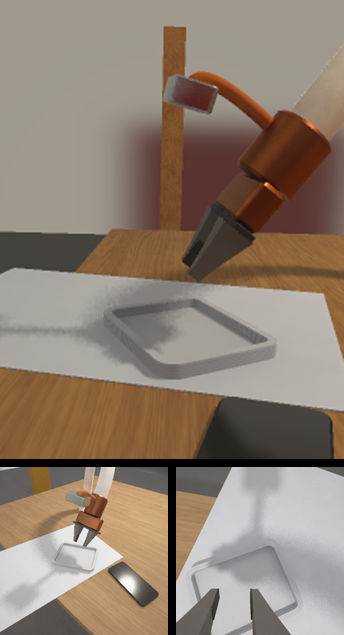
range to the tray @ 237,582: 20.6 centimetres.
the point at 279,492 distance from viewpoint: 26.7 centimetres.
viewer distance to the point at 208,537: 22.0 centimetres.
